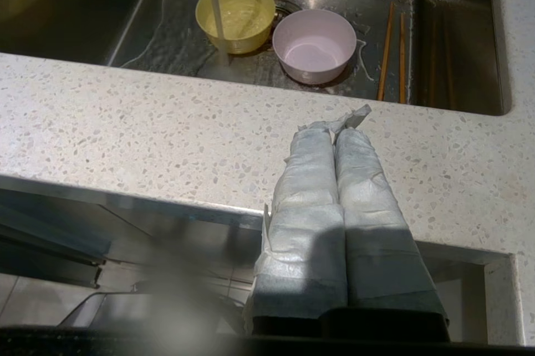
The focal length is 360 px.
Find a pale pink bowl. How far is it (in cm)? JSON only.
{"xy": [315, 35], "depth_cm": 57.8}
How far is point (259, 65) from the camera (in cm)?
56.4
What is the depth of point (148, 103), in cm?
27.1
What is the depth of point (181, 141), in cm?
25.6
